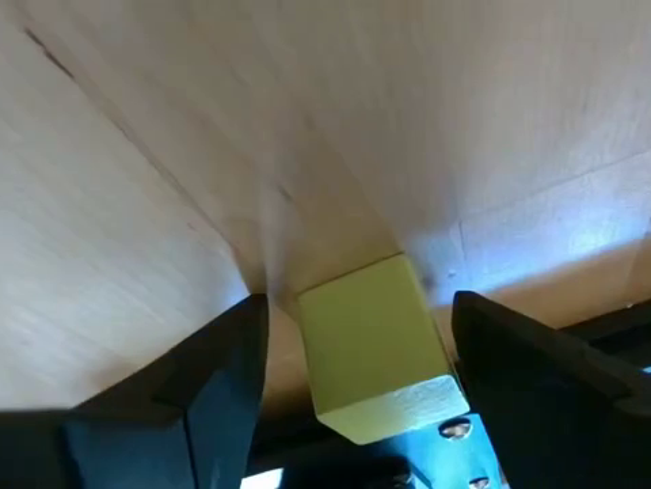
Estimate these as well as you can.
Q: How far away from the fingertips is the light green block near (381, 378) in m?
A: 0.024 m
